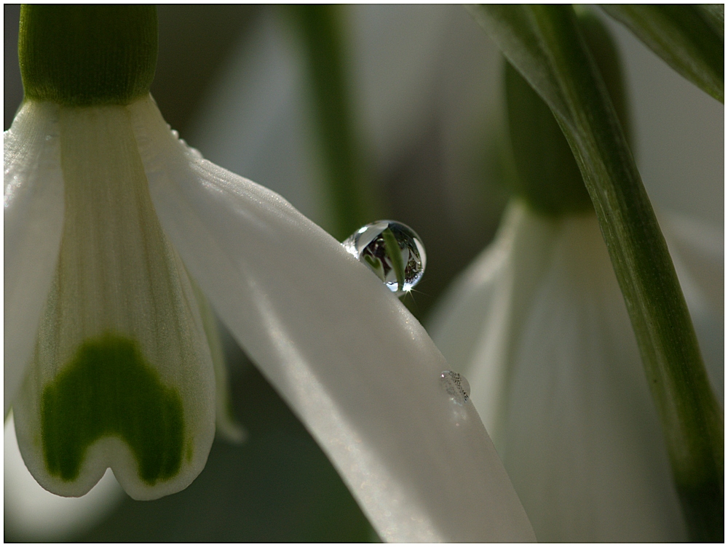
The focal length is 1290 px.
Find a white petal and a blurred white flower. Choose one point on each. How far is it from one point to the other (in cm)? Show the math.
White petal: at (333, 350), depth ≈ 2.9 cm
Blurred white flower: at (563, 381), depth ≈ 3.8 cm
Offset across the image ≈ 0.7 cm
Depth offset = 3.8 - 2.9 = 0.9 cm
Straight-line distance = sqrt(offset across the image^2 + depth offset^2) = sqrt(0.7^2 + 0.9^2) = 1.1 cm
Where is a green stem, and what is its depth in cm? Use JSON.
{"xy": [628, 246], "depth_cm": 3.0}
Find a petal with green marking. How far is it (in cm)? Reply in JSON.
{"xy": [115, 333], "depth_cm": 3.0}
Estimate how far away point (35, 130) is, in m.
0.031
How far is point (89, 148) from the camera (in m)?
0.031
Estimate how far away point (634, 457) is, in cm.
3.7
